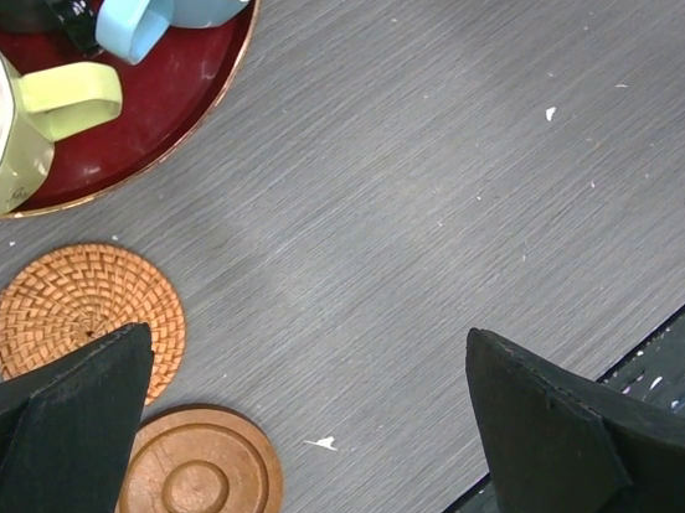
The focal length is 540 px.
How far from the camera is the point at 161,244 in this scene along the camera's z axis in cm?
32.0

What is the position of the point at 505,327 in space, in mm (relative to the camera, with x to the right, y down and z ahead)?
(117, 52, 392)

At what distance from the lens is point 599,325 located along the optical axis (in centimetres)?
41.6

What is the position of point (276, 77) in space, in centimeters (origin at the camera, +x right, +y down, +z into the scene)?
(-4.2, -11.1, 33.5)

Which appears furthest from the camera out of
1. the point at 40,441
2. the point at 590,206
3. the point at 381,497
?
the point at 590,206

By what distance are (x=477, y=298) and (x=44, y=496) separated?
331 mm

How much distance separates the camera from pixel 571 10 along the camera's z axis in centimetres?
39.3

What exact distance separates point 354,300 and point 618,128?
0.24 meters

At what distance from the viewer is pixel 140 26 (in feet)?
0.80

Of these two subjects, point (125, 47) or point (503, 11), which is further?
point (503, 11)

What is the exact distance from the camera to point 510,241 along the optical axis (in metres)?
0.39

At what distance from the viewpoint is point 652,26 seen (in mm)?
414

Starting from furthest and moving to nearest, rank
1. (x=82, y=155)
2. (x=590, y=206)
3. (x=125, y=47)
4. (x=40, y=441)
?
(x=590, y=206), (x=82, y=155), (x=125, y=47), (x=40, y=441)

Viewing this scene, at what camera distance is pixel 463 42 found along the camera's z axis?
37.0 centimetres

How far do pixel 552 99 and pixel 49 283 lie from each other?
14.02 inches

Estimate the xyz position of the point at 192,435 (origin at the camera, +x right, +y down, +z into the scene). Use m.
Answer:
(-0.093, 0.111, 0.324)

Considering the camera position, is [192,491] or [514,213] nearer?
[192,491]

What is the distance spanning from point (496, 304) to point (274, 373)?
16.6 cm

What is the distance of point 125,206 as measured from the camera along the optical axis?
1.027 ft

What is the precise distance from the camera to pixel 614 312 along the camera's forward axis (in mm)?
419

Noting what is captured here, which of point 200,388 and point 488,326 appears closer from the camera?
point 200,388

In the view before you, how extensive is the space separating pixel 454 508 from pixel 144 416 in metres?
0.23

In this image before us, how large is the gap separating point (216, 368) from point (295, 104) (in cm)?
17.4
